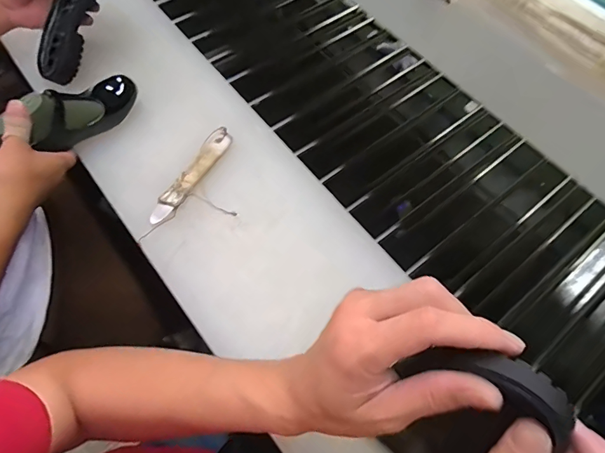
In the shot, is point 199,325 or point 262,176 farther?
point 262,176

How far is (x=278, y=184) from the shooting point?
579mm

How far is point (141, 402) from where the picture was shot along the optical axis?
1.077ft

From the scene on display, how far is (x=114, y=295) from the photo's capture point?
1.939 feet

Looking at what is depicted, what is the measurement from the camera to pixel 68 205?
1.984ft

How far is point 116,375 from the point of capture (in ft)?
1.145

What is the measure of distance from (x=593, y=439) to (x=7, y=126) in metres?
0.589

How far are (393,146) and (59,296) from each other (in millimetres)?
559

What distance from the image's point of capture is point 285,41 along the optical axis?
84.9 centimetres

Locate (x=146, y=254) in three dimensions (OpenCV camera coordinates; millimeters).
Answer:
(-193, 35, 508)

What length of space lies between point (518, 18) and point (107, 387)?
40.9cm

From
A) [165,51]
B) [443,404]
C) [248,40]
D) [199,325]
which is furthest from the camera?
[248,40]

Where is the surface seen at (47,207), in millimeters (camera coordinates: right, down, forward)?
(-374, -28, 605)

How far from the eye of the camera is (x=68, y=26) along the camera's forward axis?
591mm

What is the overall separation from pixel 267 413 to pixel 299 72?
0.642 meters

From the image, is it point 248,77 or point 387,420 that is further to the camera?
point 248,77

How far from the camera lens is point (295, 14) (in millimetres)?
858

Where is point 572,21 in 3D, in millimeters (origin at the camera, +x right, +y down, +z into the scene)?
(166, -126, 253)

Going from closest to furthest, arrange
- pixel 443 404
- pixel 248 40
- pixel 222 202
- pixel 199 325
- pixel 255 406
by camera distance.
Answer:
pixel 443 404, pixel 255 406, pixel 199 325, pixel 222 202, pixel 248 40

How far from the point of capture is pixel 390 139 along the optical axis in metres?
0.690

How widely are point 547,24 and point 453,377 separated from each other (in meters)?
0.222

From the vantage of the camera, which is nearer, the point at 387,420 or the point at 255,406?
the point at 387,420

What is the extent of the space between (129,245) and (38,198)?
138mm
